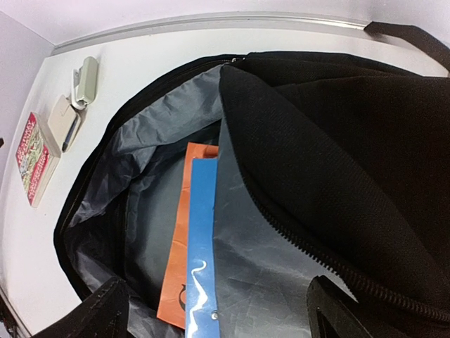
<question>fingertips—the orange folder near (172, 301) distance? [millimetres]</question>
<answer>139 mm</answer>
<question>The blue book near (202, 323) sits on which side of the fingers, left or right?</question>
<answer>left</answer>
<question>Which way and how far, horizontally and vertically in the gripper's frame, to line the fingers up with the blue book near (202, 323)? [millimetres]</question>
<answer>left by 17 mm; down by 103 mm</answer>
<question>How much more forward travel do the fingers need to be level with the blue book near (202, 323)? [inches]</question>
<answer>1.4 in</answer>
